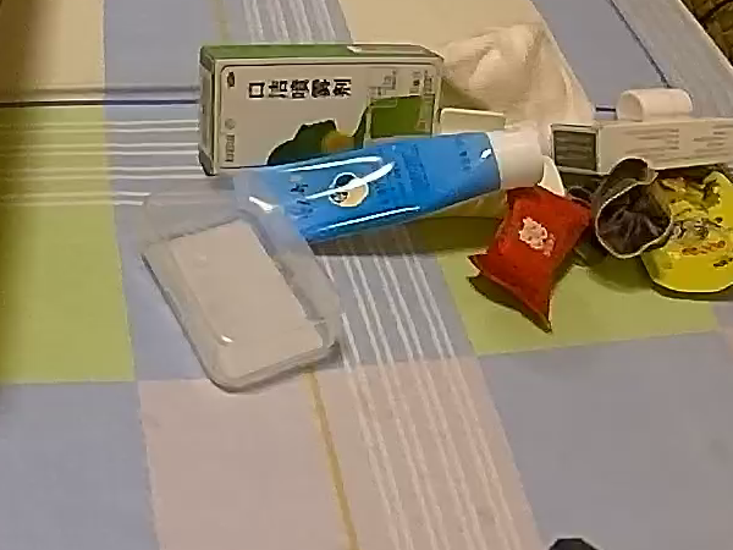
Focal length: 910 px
Looking at this photo, which side of the red packet at <529, 254> holds the yellow pouch, left or right? right
If something struck the red packet at <529, 254> on its left as seen in the photo, would the red packet at <529, 254> move toward the middle or the edge of the frame? the edge
Sweeping sideways from the photo's centre, which direction gets you to the edge without ever passing the white cloth at <510, 66>, right or left? left
Would you need to add to the dark scrunchie's x-coordinate to reach the centre's x? no
To put the blue tube on the opposite side of the yellow pouch in the camera's view, should it be moved right or left? right
